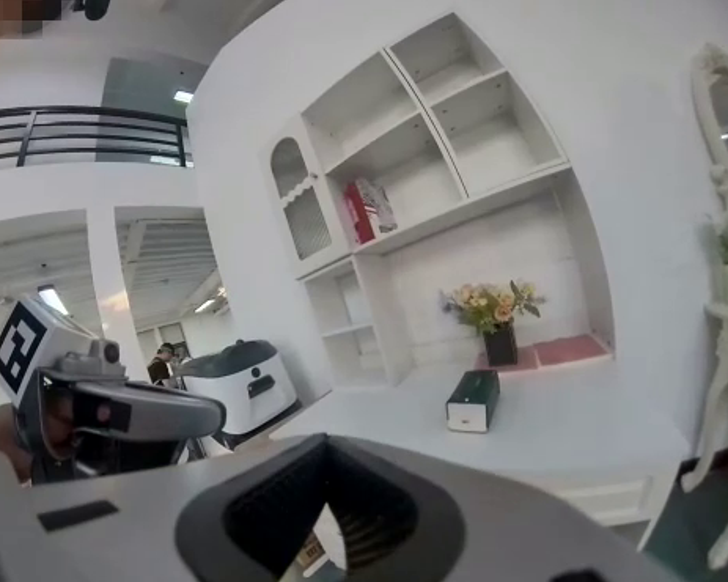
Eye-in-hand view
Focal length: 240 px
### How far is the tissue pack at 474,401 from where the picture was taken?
Looks like 0.442 m.

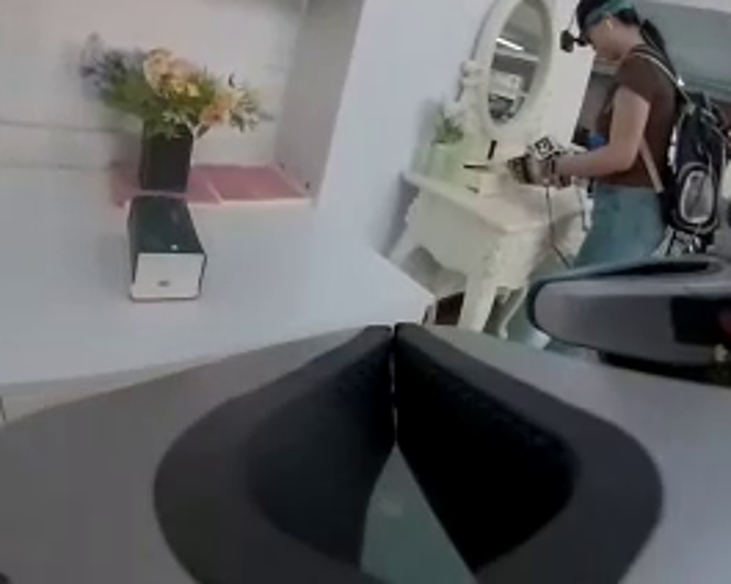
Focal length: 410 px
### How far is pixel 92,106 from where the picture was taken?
Looks like 0.736 m.

